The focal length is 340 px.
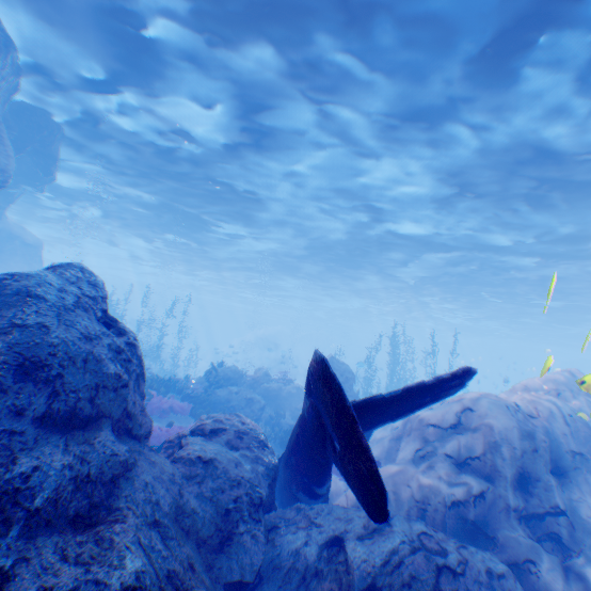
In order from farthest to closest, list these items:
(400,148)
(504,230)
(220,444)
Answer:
(504,230)
(400,148)
(220,444)

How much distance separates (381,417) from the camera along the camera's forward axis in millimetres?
5319

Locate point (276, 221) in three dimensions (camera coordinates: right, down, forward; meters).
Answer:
(-1.16, -4.74, 22.38)

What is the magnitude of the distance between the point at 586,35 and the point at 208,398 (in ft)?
57.3

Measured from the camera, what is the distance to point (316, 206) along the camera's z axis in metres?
19.3

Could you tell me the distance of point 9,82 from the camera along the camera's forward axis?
12901mm

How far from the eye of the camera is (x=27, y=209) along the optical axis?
29.5 metres

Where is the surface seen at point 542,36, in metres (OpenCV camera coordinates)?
(5.96, -6.21, 8.30)

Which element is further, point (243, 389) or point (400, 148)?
point (243, 389)

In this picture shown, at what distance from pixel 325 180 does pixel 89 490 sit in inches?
603

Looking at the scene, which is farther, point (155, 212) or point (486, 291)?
point (486, 291)

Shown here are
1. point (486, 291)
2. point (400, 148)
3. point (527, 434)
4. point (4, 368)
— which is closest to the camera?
point (4, 368)

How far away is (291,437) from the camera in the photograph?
6.37 meters

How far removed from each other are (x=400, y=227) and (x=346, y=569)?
17.8m

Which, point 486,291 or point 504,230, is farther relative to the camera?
point 486,291

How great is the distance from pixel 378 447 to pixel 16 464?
33.6 ft

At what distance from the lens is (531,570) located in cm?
581

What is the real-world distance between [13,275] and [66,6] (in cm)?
956

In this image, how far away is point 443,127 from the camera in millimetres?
11747

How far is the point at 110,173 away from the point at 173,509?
20.3m

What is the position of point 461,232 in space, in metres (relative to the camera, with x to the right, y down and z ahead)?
(9.37, -3.53, 19.06)

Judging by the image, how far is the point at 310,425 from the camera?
4893mm

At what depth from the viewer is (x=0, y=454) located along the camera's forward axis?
11.2 feet
